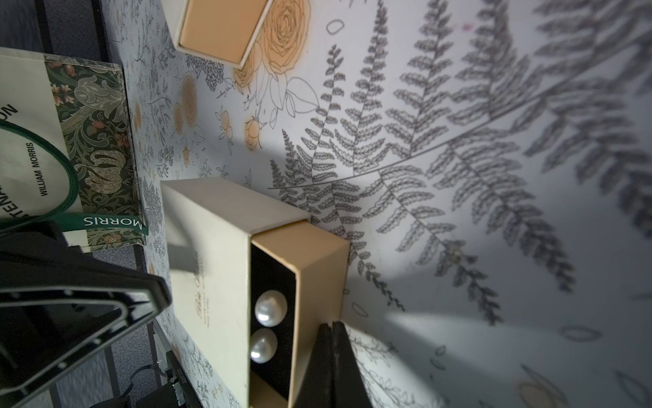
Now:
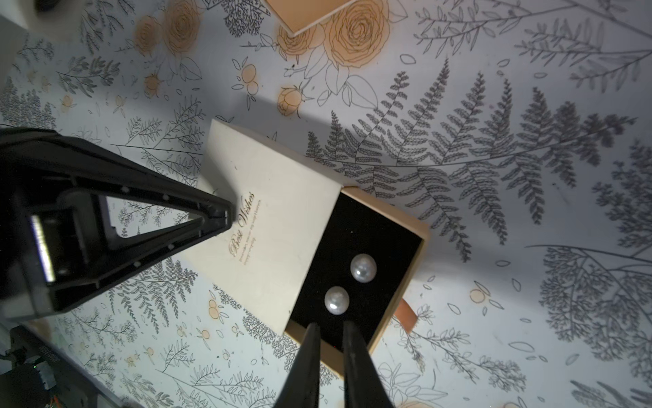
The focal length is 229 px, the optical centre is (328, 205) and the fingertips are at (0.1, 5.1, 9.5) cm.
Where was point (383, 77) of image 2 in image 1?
[316, 65]
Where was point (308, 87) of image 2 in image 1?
[261, 112]
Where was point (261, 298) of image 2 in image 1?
[225, 365]
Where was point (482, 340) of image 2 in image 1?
out of view
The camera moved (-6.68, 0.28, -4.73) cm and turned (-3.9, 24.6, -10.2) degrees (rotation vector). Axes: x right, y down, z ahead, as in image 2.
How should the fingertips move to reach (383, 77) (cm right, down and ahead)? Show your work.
Same point in image 1: (316, 65)
Lens distortion: small
Without the rotation = (316, 65) rotated by (3.9, -24.6, 10.2) degrees = (238, 17)
Shift in x = 238 - 383 = -145 px
Pixels from centre = 238 - 328 = -90 px
Depth = (focal length · move right - pixels from centre · move ahead) / shift = (229 · (-6.68) - (-90) · (-4.73)) / (-145) = (-1529.72 - 425.7) / (-145) = -1955.42 / (-145) = 13.5 cm
Right of the camera ≈ 3.2 cm
Down from the camera ≈ -7.1 cm
Offset = (right, down, depth) - fingertips = (3.2, -7.1, 13.5) - (0.1, 5.1, 9.5) = (3.1, -12.2, 4.0) cm
Would the fingertips close on that exact spot? no
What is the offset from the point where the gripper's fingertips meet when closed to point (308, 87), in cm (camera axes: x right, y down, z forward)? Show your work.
Same point in image 1: (261, 112)
Lens distortion: small
Without the rotation = (261, 112) rotated by (3.9, -24.6, 10.2) degrees = (152, 43)
Shift in x = 152 - 308 = -156 px
Pixels from centre = 152 - 328 = -176 px
Depth = (focal length · move right - pixels from centre · move ahead) / shift = (229 · (-6.68) - (-176) · (-4.73)) / (-156) = (-1529.72 - 832.48) / (-156) = -2362.2 / (-156) = 15.1 cm
Right of the camera ≈ -1.3 cm
Down from the camera ≈ -7.3 cm
Offset = (right, down, depth) - fingertips = (-1.3, -7.3, 15.1) - (0.1, 5.1, 9.5) = (-1.4, -12.4, 5.6) cm
Would the fingertips close on that exact spot? no
